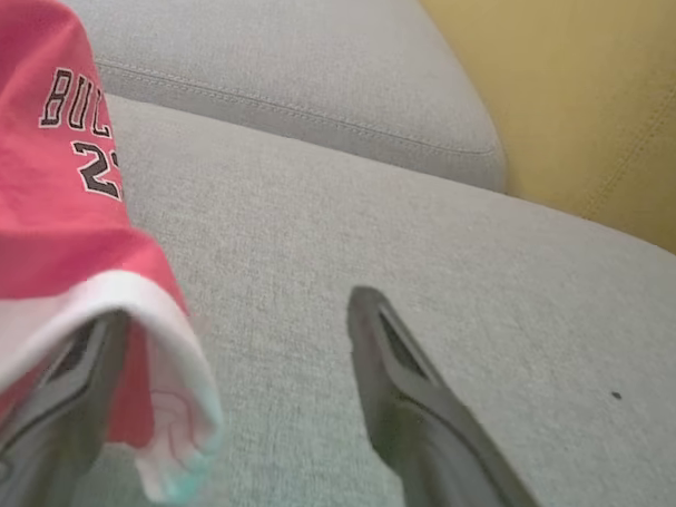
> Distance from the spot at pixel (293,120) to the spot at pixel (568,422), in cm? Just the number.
35.1
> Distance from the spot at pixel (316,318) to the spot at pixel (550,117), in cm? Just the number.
45.9
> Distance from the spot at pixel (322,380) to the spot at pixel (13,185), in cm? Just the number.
12.4
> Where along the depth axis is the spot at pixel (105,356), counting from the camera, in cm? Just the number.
8.6
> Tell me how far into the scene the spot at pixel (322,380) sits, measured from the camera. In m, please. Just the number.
0.189
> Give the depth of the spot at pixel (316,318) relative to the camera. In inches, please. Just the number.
8.4
